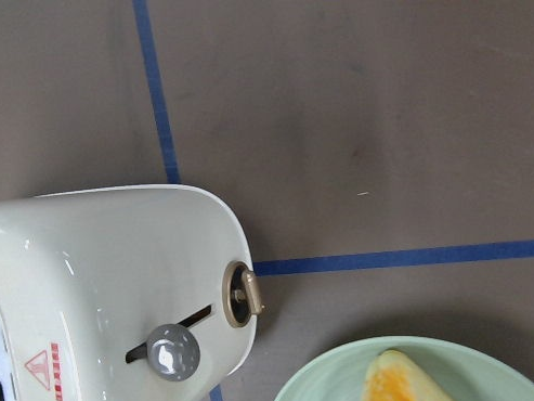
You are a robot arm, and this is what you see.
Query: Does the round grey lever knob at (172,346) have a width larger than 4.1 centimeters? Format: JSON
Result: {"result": false}
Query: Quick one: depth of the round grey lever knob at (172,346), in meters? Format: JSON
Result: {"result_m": 0.207}
